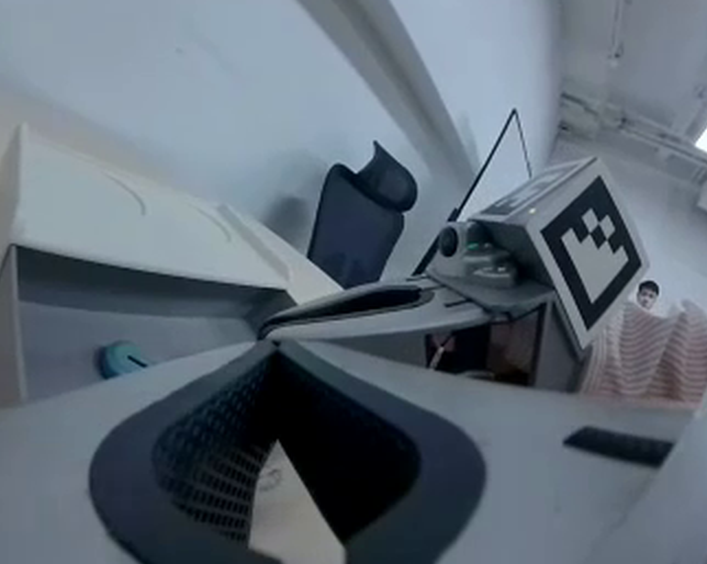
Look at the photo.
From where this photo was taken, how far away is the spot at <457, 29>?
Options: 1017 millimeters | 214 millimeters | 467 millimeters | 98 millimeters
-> 1017 millimeters
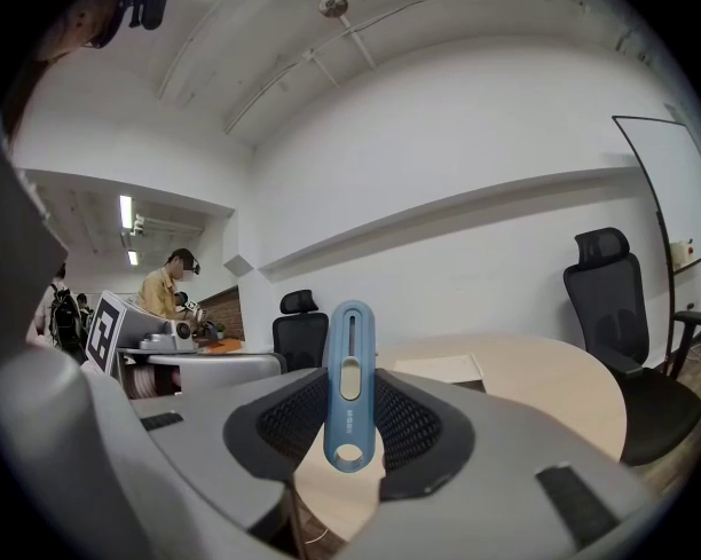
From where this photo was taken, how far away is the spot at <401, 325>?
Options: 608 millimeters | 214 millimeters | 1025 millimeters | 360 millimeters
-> 1025 millimeters
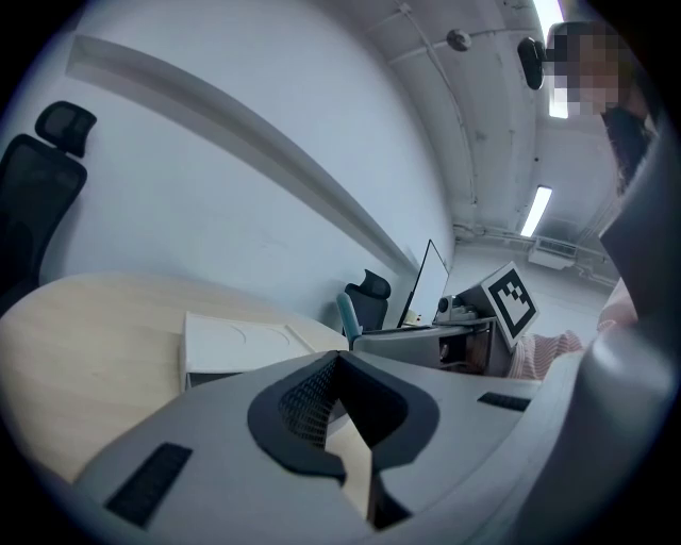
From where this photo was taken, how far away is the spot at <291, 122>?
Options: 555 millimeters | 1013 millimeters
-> 555 millimeters
